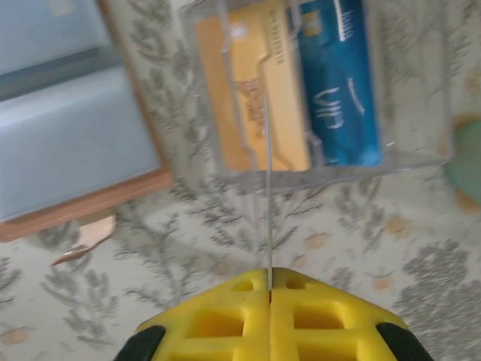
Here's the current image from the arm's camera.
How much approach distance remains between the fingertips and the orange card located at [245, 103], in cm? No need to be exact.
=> Around 11 cm forward.
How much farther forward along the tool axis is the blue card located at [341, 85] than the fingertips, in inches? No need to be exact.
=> Roughly 4 in.
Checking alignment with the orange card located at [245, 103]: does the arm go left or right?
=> Confirmed: left.
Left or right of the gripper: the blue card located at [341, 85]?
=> Right.
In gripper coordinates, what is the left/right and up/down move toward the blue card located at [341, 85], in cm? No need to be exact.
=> Move 4 cm right and 3 cm up.
